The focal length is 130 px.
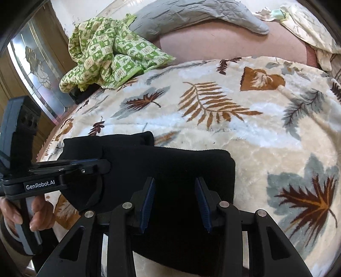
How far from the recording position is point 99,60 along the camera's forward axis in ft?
1.248

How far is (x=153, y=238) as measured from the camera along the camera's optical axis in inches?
4.21

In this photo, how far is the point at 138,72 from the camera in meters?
0.441

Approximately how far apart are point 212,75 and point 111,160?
0.303m

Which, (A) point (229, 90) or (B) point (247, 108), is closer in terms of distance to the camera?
(B) point (247, 108)

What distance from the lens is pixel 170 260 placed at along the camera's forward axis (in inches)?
3.59

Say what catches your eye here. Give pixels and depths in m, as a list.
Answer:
- black pants (170, 170): 0.136 m

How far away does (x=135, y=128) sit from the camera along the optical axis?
0.812 ft

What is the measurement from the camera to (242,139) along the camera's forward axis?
155 mm

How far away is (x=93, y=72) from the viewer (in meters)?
0.424

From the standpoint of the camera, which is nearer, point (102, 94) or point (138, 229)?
point (138, 229)

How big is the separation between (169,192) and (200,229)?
1.94 inches

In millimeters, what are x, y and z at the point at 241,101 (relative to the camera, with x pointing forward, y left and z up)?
(207, -123, 83)

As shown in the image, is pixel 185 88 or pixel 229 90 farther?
pixel 185 88

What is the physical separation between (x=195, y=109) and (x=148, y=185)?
0.172 meters

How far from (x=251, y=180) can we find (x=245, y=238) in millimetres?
65

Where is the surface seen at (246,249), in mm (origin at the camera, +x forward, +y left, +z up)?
(83, -70, -99)

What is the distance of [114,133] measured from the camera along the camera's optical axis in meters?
0.264
